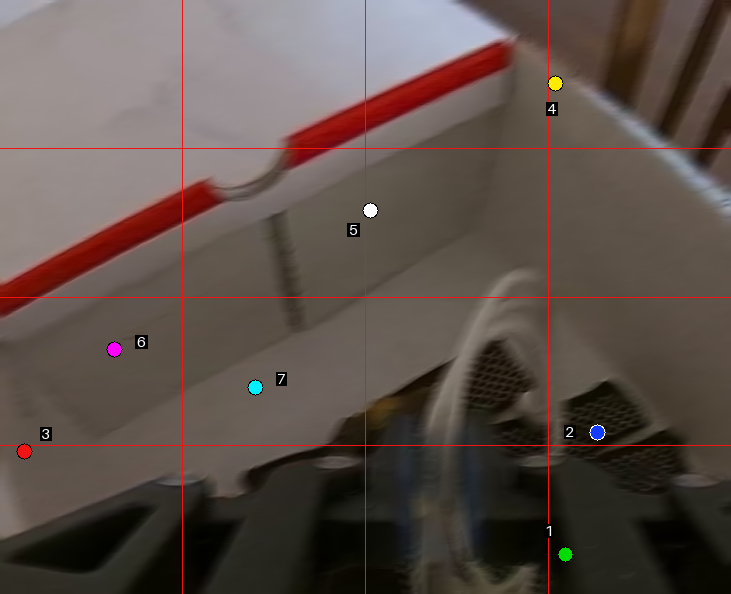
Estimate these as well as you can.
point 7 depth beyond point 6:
0.05 metres
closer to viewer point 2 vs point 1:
point 1
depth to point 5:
0.27 metres
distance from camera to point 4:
0.23 metres
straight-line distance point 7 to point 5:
0.09 metres
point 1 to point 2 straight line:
0.20 metres
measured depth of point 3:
0.18 metres
